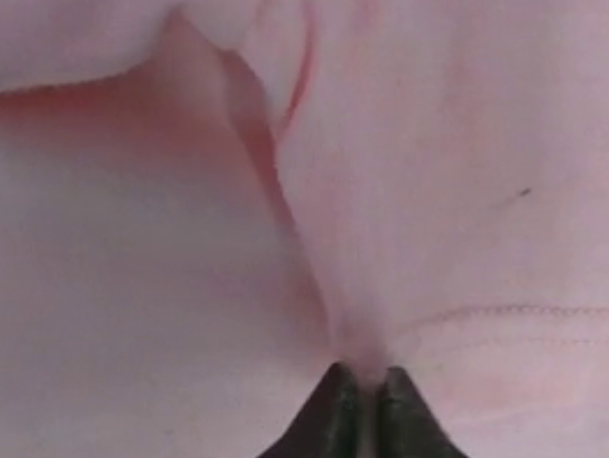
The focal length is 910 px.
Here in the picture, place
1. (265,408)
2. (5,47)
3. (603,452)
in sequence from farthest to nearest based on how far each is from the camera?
(603,452) > (265,408) > (5,47)

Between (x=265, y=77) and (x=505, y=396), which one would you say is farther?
(x=505, y=396)

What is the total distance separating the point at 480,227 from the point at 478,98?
0.02 m

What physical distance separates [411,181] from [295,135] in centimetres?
2.1

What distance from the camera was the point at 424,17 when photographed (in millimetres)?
130

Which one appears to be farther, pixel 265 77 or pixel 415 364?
pixel 415 364

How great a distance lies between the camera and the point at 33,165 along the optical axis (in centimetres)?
12.9

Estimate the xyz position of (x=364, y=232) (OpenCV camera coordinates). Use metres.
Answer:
(0.010, 0.001, 0.144)

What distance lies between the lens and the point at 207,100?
130mm

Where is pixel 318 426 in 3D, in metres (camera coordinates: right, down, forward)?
(0.002, 0.025, 0.112)

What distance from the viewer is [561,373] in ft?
0.56

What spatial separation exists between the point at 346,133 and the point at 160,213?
30 mm

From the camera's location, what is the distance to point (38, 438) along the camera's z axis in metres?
0.15

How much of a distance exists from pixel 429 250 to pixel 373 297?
0.039 ft

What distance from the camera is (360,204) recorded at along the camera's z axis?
0.14 m

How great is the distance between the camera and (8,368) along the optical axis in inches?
5.65

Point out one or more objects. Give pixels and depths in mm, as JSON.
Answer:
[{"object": "pink cloth", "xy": [369, 357], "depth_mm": 152}]

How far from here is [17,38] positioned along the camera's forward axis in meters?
0.12
